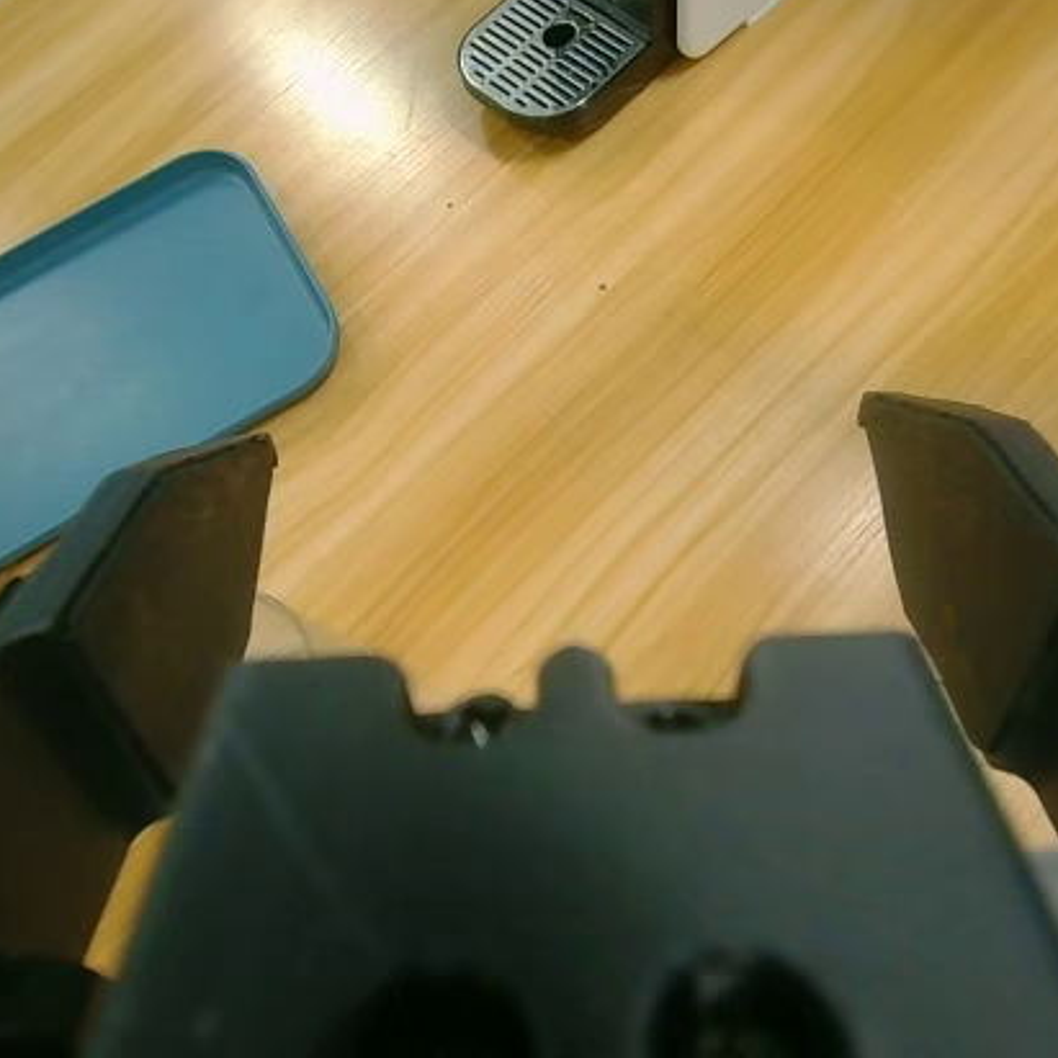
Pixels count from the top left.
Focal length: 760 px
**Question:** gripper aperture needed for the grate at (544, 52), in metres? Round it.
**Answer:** 0.07 metres.

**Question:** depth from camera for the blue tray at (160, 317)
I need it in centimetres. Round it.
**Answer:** 40 centimetres.

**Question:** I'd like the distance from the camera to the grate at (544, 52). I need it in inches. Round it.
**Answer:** 15 inches.

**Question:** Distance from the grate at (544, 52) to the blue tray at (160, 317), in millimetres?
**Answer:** 242 millimetres.

